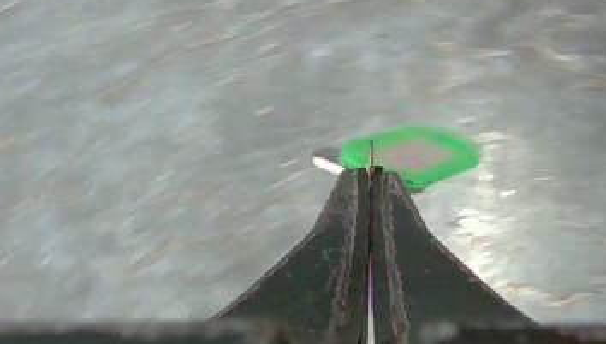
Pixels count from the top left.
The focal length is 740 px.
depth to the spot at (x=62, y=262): 395 mm.
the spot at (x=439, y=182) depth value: 280 mm.
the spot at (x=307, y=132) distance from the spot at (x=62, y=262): 161 mm.
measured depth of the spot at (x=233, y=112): 333 mm.
